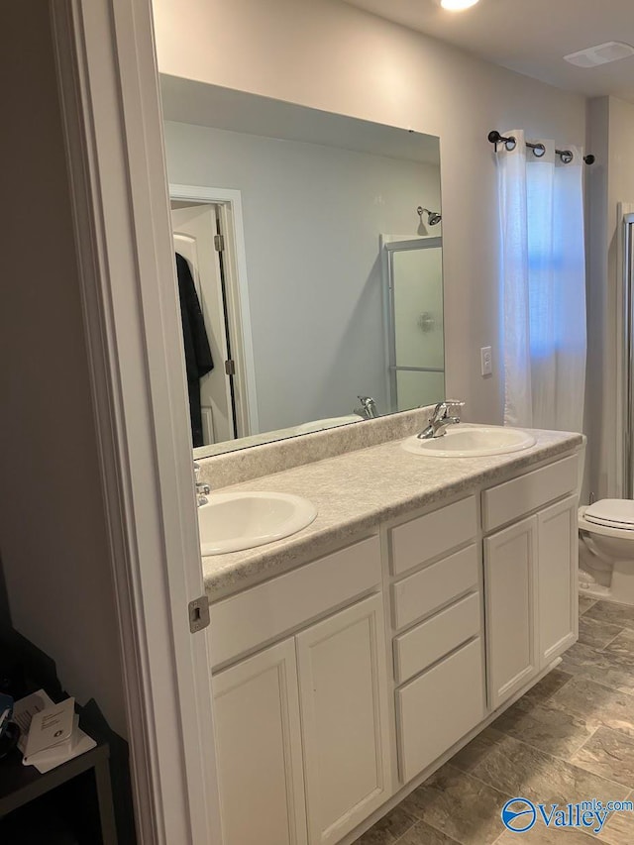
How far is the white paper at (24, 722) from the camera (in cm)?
132.5
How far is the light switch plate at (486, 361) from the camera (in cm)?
297.9
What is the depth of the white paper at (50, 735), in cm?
123.5
